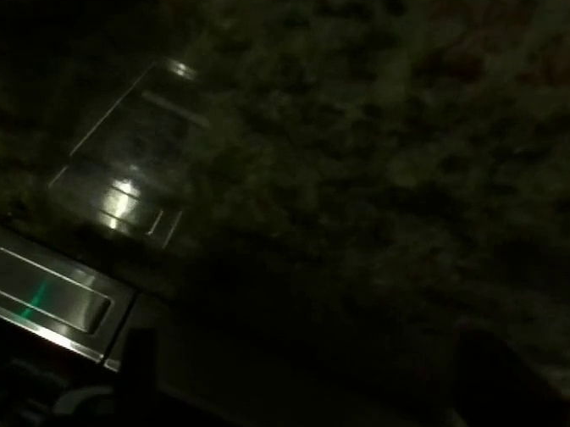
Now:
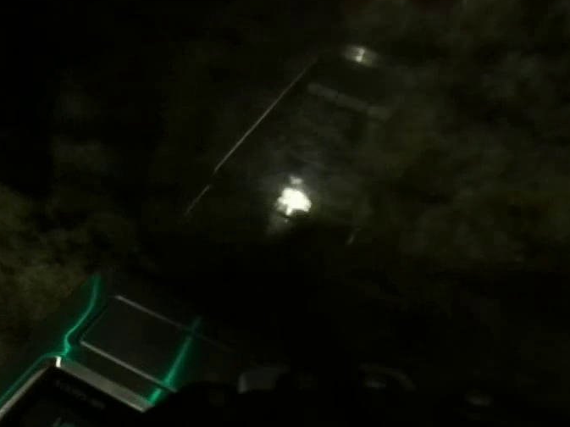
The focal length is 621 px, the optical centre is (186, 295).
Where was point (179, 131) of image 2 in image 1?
[51, 121]
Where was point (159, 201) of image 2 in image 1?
[32, 174]
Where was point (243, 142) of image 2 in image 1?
[101, 133]
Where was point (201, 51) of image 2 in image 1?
[71, 63]
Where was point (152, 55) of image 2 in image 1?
[32, 62]
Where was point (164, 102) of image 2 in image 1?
[40, 98]
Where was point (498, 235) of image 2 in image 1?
[272, 206]
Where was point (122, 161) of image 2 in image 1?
[2, 141]
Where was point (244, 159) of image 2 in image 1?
[101, 146]
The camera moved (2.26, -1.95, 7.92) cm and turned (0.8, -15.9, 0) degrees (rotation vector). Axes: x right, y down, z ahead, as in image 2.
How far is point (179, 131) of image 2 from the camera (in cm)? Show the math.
Same point in image 1: (51, 121)
Lens distortion: small
With the camera's turn undone = (51, 121) rotated by (-0.8, 15.9, 0) degrees = (226, 134)
Disparity in x = 226 − 179 = 47 px
Pixels from centre = 226 − 186 = 40 px
Depth = (focal length × move right − pixels from centre × move ahead) ÷ disparity = (621 × 2.26 − 40 × 7.92) ÷ 47 = (1403.46 − 316.8) ÷ 47 = 1086.66 ÷ 47 = 23.1 cm
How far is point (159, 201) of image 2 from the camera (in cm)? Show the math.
Same point in image 1: (32, 174)
Lens distortion: small
With the camera's turn undone = (32, 174) rotated by (-0.8, 15.9, 0) degrees = (208, 186)
Disparity in x = 208 − 159 = 49 px
Pixels from centre = 208 − 186 = 22 px
Depth = (focal length × move right − pixels from centre × move ahead) ÷ disparity = (621 × 2.26 − 22 × 7.92) ÷ 49 = (1403.46 − 174.24) ÷ 49 = 1229.22 ÷ 49 = 25.1 cm
